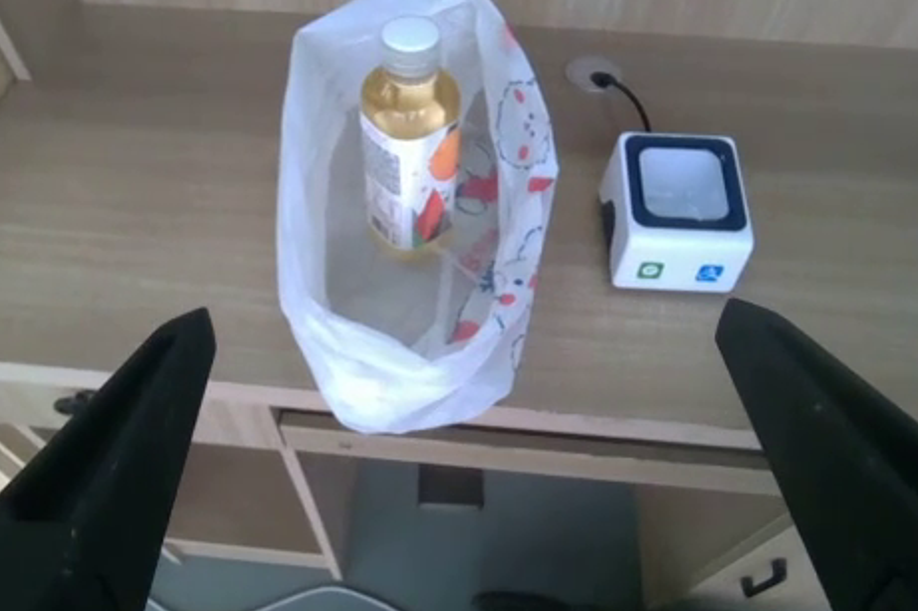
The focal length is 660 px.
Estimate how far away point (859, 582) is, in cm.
8.9
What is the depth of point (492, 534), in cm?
106.5
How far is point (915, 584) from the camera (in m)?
0.078
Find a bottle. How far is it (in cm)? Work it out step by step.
Location: (409, 86)
Endpoints: (363, 134), (459, 134)
Apparent size = 459 - 363 = 96 px
True size ≈ 6.2 cm
Depth = focal length × true size / apparent size = 660 × 6.2 / 96 = 42.6 cm
